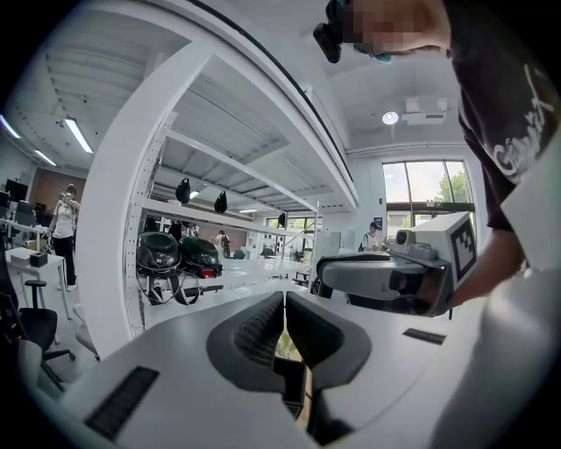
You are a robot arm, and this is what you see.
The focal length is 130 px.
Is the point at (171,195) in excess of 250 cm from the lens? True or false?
True
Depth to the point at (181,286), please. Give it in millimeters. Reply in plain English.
The point at (181,286) lies at roughly 595 mm from the camera.
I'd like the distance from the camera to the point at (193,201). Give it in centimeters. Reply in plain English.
Along the camera's viewing axis, the point at (193,201) is 452.4 cm out.
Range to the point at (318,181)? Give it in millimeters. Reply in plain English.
Relative to the camera, the point at (318,181) sits at a depth of 3091 mm.
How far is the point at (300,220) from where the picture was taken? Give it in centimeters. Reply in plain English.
The point at (300,220) has a depth from the camera of 543.4 cm.
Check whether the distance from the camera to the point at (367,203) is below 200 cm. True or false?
False
